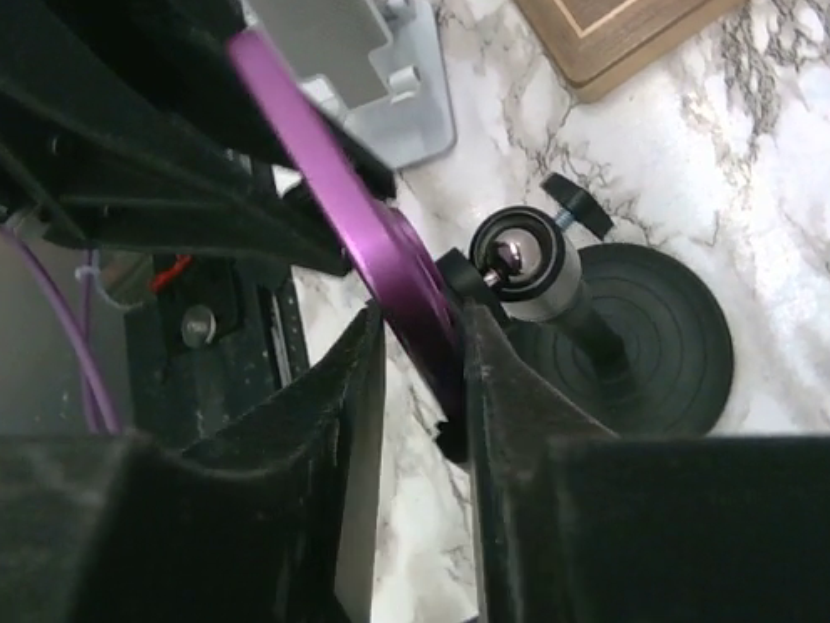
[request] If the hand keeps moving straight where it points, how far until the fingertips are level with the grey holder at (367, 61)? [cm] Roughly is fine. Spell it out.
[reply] twenty-three centimetres
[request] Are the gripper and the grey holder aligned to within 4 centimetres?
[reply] no
